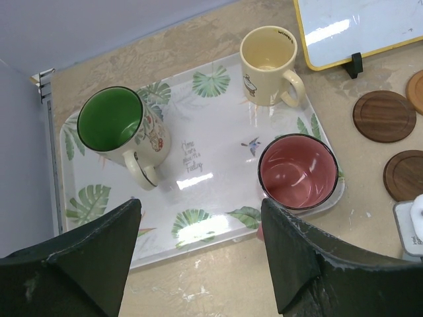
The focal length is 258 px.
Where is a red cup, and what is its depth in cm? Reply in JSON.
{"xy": [298, 170], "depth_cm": 38.5}
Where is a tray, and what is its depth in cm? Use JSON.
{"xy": [218, 125], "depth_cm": 44.4}
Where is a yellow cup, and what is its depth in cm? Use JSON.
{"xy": [268, 56], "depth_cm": 41.7}
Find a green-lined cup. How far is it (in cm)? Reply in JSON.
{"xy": [112, 122], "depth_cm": 42.2}
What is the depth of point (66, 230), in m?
0.444
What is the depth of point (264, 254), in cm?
37.9
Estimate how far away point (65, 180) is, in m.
0.464
